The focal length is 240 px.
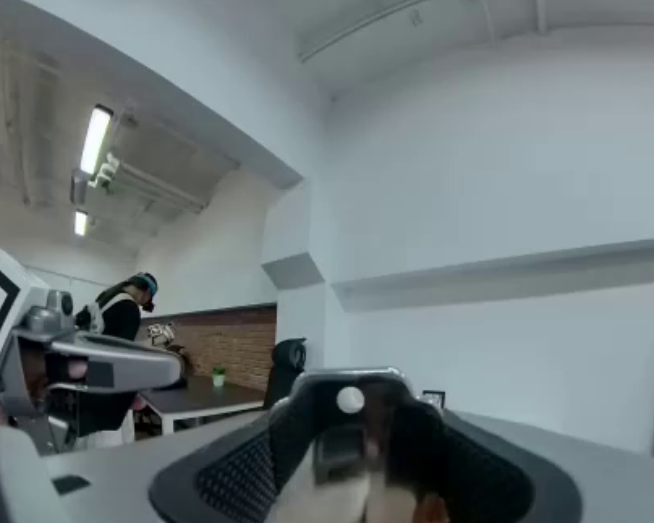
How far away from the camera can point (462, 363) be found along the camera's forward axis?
3.233ft

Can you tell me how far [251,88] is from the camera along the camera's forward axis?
1344mm

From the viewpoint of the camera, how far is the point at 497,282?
1.001 meters

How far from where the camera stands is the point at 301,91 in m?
1.752

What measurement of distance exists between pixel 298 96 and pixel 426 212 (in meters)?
1.332

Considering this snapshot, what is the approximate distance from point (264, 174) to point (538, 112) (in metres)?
1.630

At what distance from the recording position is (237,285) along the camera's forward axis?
2.083 metres

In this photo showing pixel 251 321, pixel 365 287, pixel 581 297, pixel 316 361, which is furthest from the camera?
pixel 251 321

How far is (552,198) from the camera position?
2.641ft

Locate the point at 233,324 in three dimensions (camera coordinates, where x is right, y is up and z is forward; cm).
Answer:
(-88.1, -57.3, 219.2)

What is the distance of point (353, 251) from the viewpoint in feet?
4.515

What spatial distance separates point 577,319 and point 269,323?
6.445 feet

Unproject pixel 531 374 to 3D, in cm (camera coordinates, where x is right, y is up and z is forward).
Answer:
(89.3, -47.8, 77.7)

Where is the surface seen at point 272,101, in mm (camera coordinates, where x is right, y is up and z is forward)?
(-363, 1036, 1468)

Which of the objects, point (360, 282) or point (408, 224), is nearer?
point (408, 224)

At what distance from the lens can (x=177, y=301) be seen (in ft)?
9.481

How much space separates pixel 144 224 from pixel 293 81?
4.123 m

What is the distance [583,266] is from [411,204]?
89.9cm

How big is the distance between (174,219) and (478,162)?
4.531 meters

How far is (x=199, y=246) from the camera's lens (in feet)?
9.405

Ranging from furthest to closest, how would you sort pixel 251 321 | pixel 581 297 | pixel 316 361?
pixel 251 321 > pixel 316 361 > pixel 581 297

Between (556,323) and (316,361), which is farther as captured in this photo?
(316,361)

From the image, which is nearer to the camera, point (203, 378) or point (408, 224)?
point (408, 224)
